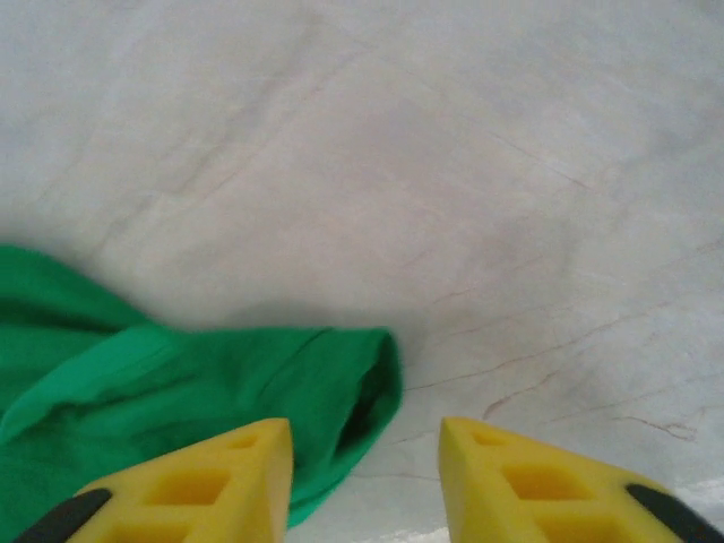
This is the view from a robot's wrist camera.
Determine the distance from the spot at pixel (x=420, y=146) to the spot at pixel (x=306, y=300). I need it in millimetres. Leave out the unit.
69
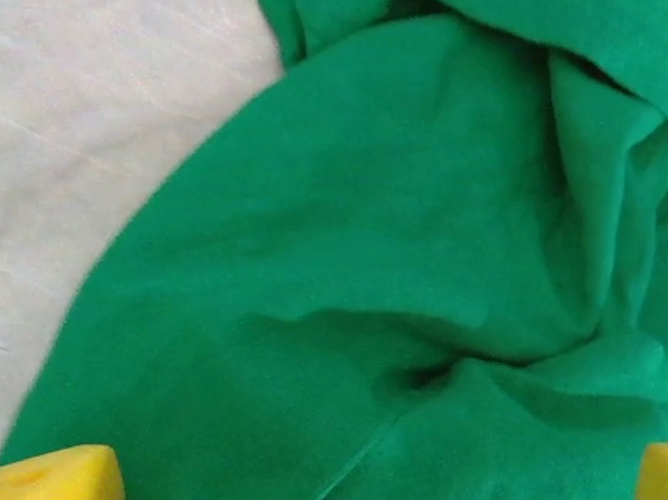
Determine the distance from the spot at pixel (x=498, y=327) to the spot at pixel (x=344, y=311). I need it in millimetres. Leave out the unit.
48
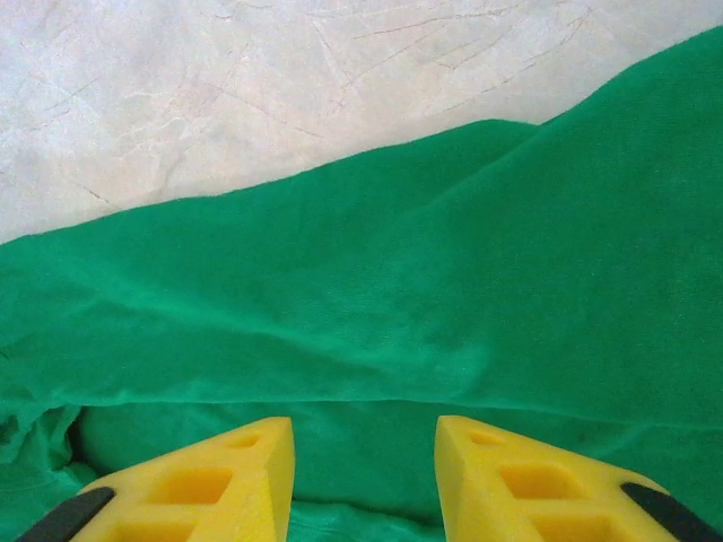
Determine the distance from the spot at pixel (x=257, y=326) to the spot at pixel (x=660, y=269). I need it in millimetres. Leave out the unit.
155
